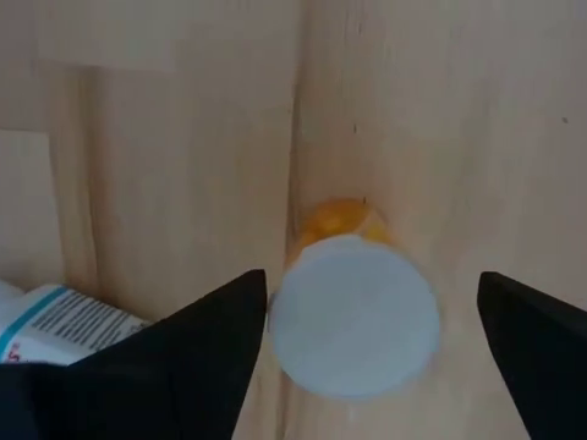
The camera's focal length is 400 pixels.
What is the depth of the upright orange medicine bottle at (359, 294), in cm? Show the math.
Physical span ≈ 4.1 cm
Endpoints: (276, 355), (407, 261)
Apparent span = √((407 - 276)² + (355 - 261)²) = 161 px
Depth = focal length · physical span / apparent span = 400 · 4.1 / 161 = 10.2 cm
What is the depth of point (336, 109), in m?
0.148
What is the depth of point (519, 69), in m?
0.146
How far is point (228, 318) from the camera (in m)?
0.077
